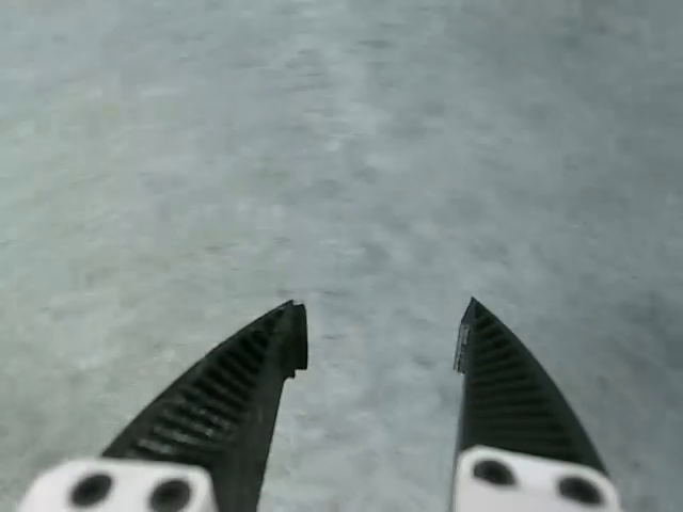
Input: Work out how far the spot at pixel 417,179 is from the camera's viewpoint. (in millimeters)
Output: I'd estimate 259 mm.
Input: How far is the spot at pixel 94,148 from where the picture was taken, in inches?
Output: Depth: 11.5 in.
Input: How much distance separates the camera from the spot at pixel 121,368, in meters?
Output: It's about 0.307 m away.
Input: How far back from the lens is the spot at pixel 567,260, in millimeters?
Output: The camera is 250 mm from the spot at pixel 567,260.
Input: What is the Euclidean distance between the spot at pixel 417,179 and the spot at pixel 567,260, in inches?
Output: About 3.4 in apart.
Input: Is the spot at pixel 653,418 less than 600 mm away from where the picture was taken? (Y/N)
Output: Y
